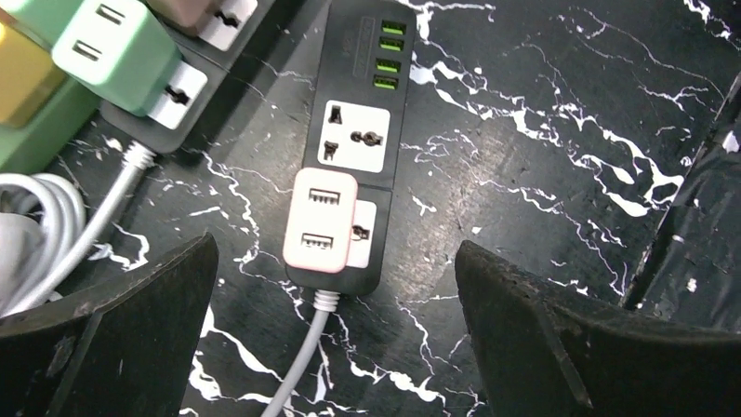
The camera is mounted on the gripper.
Input: Lateral offset, tool tip to the green power strip? I need it in metres. Reply in plain English.
Output: Laterally, the green power strip lies away from the gripper tips by 0.163 metres to the left.
Input: How far away along the pointing direction is the free white outlet at x=356, y=124 from the gripper fingertips? I need it in metres. Reply in plain English.
Output: Projected onto the approach axis, the distance from the fingertips to the free white outlet at x=356, y=124 comes to 0.082 metres.
Input: What forward advance puts the fingertips level with the green power strip? I need it in metres. Reply in plain English.
Output: The remaining forward travel before the fingers are even with the green power strip is 0.065 metres.
Input: Give the lateral move that would center the gripper on the free white outlet at x=356, y=124. I need it in metres. Reply in plain English.
Output: The off-center distance of the free white outlet at x=356, y=124 from the gripper centerline is 0.011 metres to the right.
